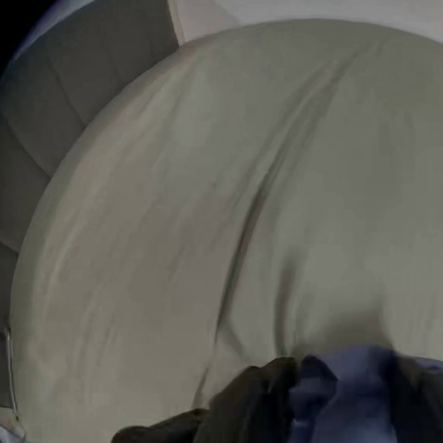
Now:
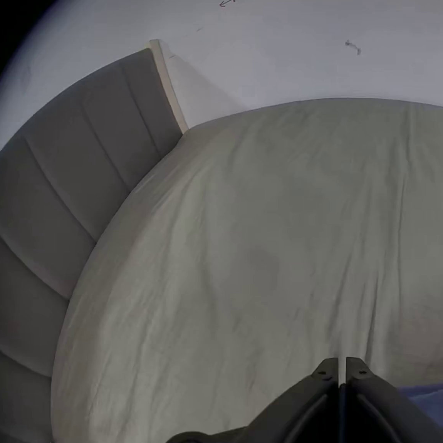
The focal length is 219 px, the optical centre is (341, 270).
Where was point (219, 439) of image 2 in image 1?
on the gripper
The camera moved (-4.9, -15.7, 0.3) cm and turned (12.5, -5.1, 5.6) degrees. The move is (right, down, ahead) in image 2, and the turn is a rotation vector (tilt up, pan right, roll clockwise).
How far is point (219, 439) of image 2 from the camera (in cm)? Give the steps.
In image 1: it moves with the camera, so can't triangulate
Depth by eye ~ 5.0 cm
